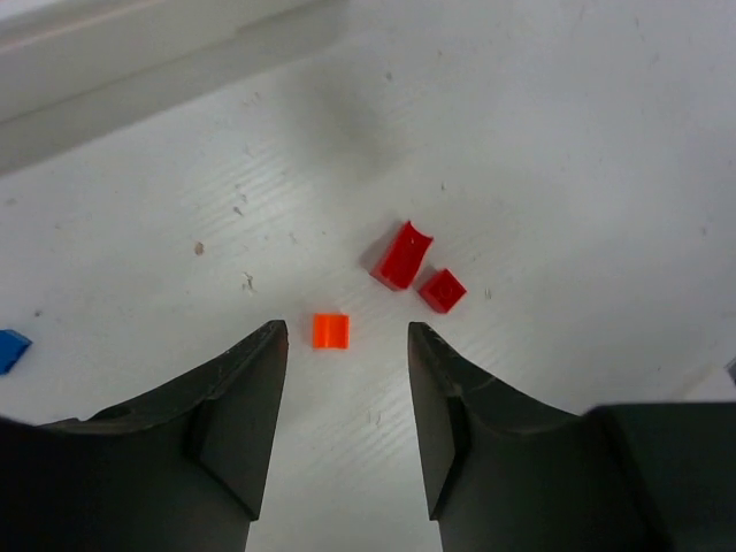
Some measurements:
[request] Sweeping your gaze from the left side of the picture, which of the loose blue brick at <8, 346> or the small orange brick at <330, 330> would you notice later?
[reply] the small orange brick
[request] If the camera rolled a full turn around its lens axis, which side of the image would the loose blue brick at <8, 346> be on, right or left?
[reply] left
